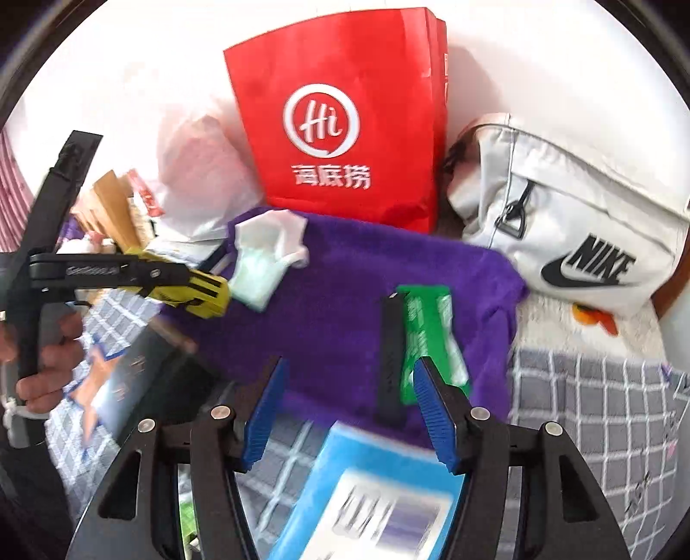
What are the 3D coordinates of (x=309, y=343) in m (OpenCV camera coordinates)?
(-0.037, 0.046, 0.241)

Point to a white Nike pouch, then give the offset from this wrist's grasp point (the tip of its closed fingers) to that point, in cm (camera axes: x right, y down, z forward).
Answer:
(573, 223), offset (21.4, -10.4, 5.3)

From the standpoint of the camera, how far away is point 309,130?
0.784 feet

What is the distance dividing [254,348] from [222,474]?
0.201 m

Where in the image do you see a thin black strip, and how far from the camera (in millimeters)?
[390,357], 220 millimeters

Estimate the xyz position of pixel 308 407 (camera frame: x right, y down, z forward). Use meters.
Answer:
(-0.029, 0.080, 0.172)

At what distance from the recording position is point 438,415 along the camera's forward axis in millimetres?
83

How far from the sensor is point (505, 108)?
231 mm

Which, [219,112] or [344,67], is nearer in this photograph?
[344,67]

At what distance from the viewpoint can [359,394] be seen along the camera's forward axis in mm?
205

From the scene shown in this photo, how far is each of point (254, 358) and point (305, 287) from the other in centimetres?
9.4

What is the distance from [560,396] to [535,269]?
0.132 metres

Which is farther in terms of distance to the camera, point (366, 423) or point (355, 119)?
point (355, 119)

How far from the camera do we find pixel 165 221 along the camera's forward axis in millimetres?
317

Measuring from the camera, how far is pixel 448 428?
7.2cm

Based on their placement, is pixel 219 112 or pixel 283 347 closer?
pixel 283 347

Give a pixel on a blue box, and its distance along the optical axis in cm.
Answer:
[367,496], 11.1 cm

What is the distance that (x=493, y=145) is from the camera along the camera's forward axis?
0.657ft

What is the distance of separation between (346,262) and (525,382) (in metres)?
0.227

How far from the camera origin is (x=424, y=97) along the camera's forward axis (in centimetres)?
17.7
